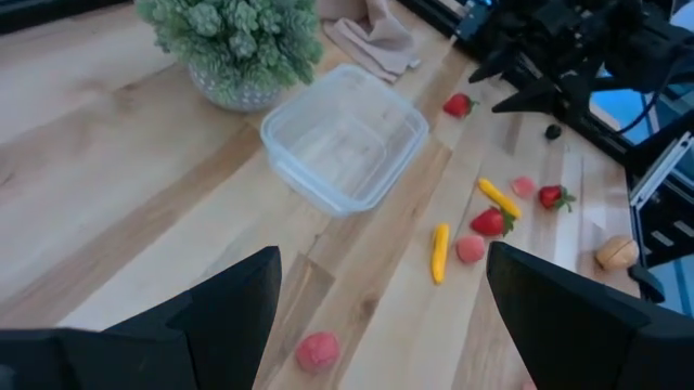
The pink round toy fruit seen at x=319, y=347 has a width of 3 cm.
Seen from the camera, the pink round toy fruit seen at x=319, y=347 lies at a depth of 25 cm.
